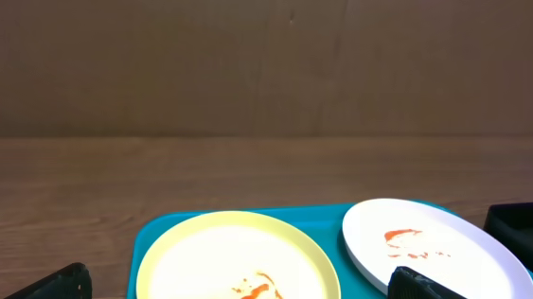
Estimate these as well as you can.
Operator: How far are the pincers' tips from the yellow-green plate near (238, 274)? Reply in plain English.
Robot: The separation between the fingertips and the yellow-green plate near (238, 274) measures 8.8 inches.
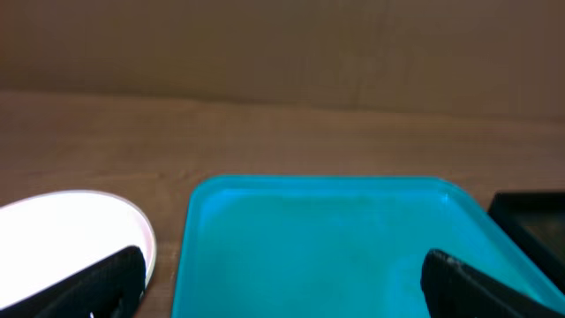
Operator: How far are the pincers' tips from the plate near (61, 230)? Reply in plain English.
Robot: The separation between the fingertips and the plate near (61, 230) measures 12.5 inches.
